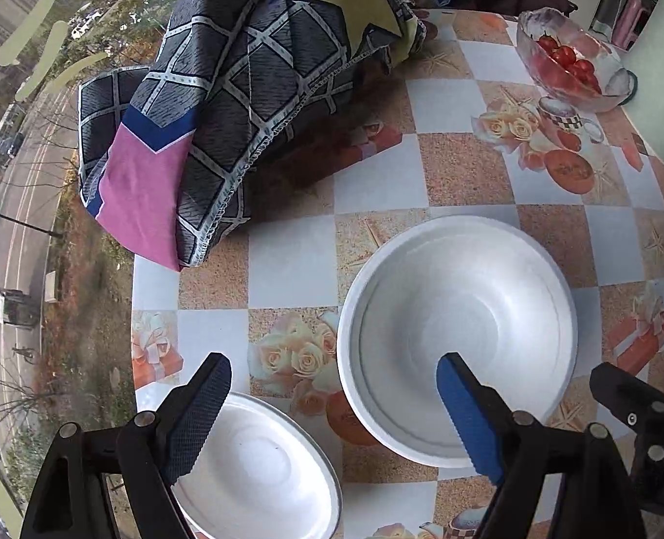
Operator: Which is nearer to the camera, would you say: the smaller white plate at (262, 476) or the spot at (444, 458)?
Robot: That would be the spot at (444, 458).
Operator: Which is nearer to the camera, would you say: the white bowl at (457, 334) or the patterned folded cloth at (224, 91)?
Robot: That would be the patterned folded cloth.
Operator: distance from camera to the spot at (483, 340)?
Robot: It's about 17.0 centimetres away.
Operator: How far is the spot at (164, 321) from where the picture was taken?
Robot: Its depth is about 22.2 centimetres.
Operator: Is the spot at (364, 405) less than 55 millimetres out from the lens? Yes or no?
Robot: No.
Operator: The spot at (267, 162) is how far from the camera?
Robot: 23.1 centimetres from the camera.
